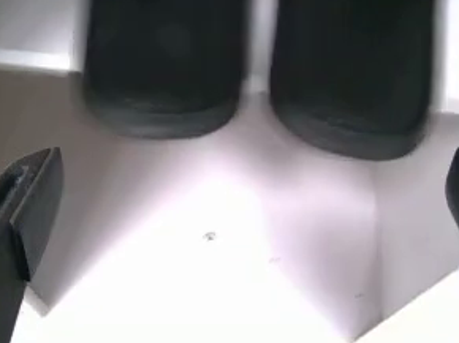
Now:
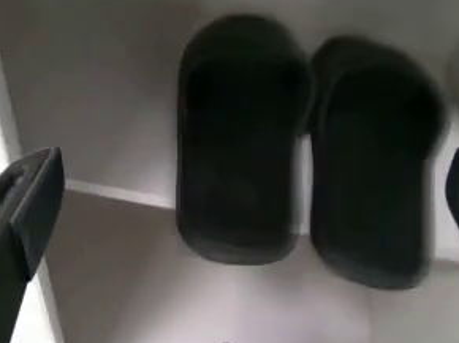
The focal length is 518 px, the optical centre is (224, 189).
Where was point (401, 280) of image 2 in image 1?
[385, 145]
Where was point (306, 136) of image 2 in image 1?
out of view
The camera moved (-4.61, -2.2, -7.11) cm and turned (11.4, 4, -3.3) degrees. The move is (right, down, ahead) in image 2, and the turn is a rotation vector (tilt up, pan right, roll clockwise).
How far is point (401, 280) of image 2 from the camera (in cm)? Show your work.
In image 1: (385, 145)
Lens distortion: small
Corrected for the turn = (385, 145) rotated by (-11.4, -4, 3.3) degrees = (346, 256)
Shift in x = 346 - 401 = -55 px
Pixels from centre = 346 - 224 = 122 px
Depth = (focal length * move right - pixels from centre * move ahead) / shift = (518 * (-4.61) - 122 * (-7.11)) / (-55) = (-2387.98 - (-867.42)) / (-55) = -1520.56 / (-55) = 27.6 cm
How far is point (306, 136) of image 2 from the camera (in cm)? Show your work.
In image 1: out of view, so can't triangulate
Depth ≈ 32.5 cm
